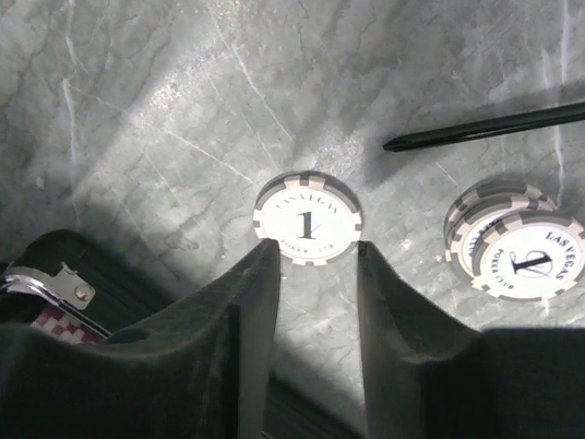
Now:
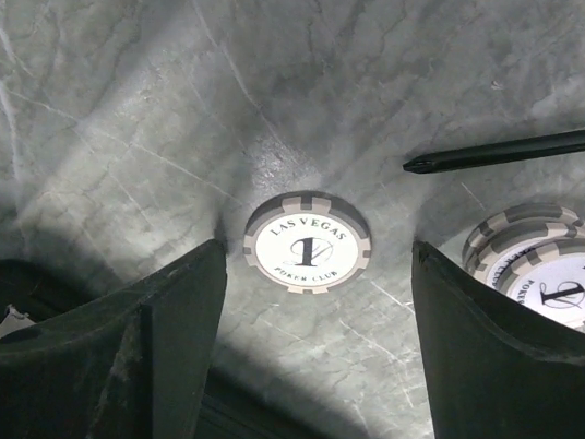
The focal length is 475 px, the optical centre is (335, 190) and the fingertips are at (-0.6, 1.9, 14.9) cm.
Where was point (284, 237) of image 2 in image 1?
[287, 211]
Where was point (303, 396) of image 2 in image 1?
[312, 373]
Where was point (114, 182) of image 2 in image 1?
[148, 163]
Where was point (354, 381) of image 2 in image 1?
[356, 358]
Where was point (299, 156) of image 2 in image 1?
[297, 139]
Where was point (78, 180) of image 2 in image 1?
[120, 161]
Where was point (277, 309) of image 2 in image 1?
[285, 282]
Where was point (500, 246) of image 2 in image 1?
[471, 218]
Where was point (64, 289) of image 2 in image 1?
[106, 258]
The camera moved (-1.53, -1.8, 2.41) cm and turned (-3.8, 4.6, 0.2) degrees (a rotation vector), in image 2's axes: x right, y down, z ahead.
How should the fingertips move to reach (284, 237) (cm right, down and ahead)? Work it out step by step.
Same point in image 1: (287, 211)
Lens distortion: small
Corrected for the turn = (287, 211) rotated by (3.8, -4.6, -0.2) degrees = (248, 180)
Disparity in y = 180 - 237 = -57 px
Pixels from centre = 180 - 190 = -10 px
Depth = (focal length × move down - pixels from centre × move ahead) / disparity = (475 × (-1.8) - (-10) × 2.41) / (-57) = (-855 - (-24.1)) / (-57) = -830.9 / (-57) = 14.6 cm
Right of the camera = (x - centre x) × depth / focal length = (284 - 335) × 14.6 / 475 = -1.6 cm
Down from the camera = (y - centre y) × depth / focal length = (237 - 190) × 14.6 / 475 = 1.4 cm
Offset = (right, down, depth) - fingertips = (-1.6, 1.4, 14.6) - (-0.6, 1.9, 14.9) = (-1.0, -0.5, -0.3) cm
If I closed now, would that point be between the fingertips? yes
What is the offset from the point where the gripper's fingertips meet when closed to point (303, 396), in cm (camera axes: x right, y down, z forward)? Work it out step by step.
Same point in image 1: (312, 373)
Lens distortion: small
Corrected for the turn = (312, 373) rotated by (3.8, -4.6, -0.2) degrees = (275, 339)
Disparity in y = 339 - 396 = -57 px
Pixels from centre = 339 - 190 = 149 px
Depth = (focal length × move down - pixels from centre × move ahead) / disparity = (475 × (-1.8) - 149 × 2.41) / (-57) = (-855 - 359.09) / (-57) = -1214.09 / (-57) = 21.3 cm
Right of the camera = (x - centre x) × depth / focal length = (303 - 335) × 21.3 / 475 = -1.4 cm
Down from the camera = (y - centre y) × depth / focal length = (396 - 190) × 21.3 / 475 = 9.2 cm
Offset = (right, down, depth) - fingertips = (-1.4, 9.2, 21.3) - (-0.6, 1.9, 14.9) = (-0.8, 7.3, 6.4) cm
If I closed now, would that point be between the fingertips? no
